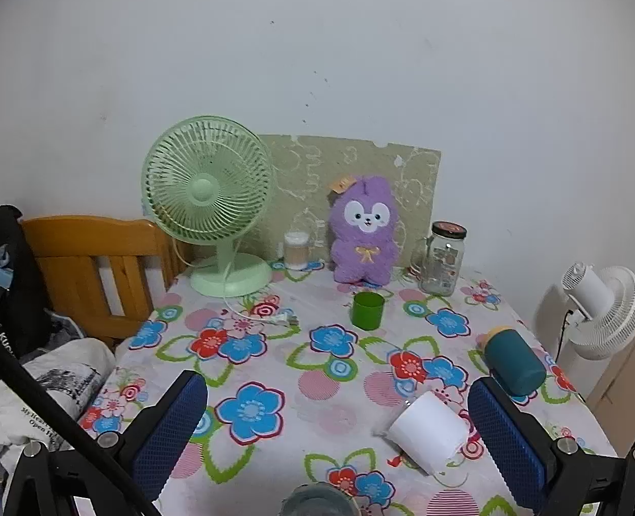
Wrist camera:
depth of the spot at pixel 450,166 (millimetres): 654
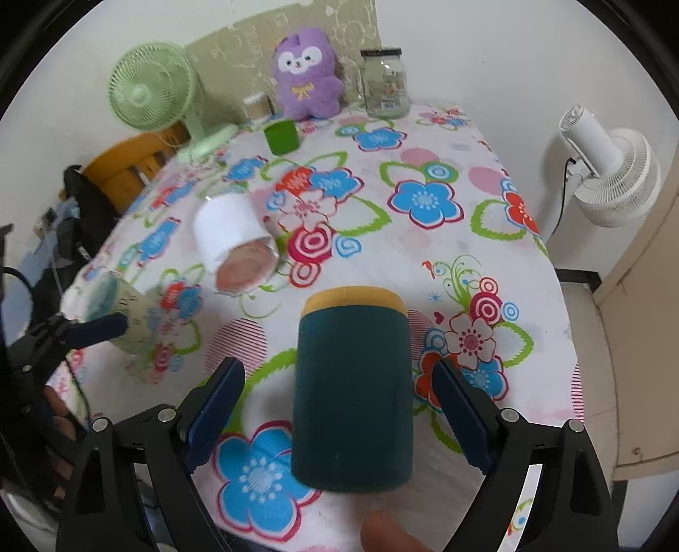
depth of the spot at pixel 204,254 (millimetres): 194
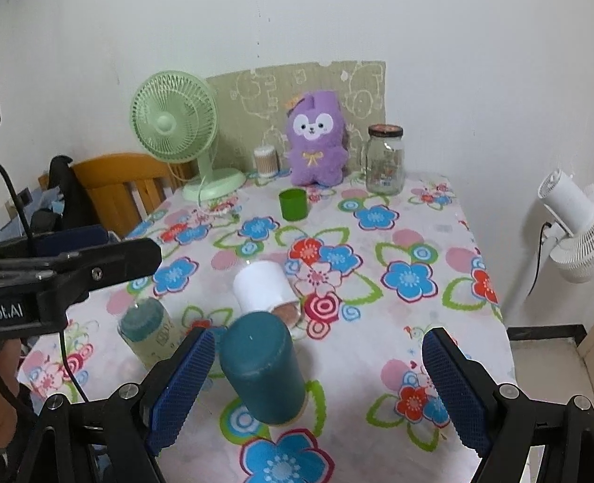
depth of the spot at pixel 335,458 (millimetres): 203
